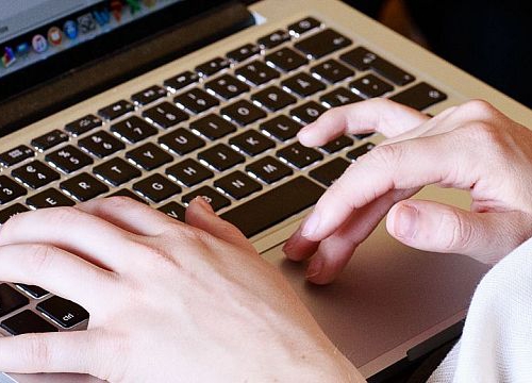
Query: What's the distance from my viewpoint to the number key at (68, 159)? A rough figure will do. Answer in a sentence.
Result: The estimated depth of the number key at (68, 159) from the camera is 72 cm.
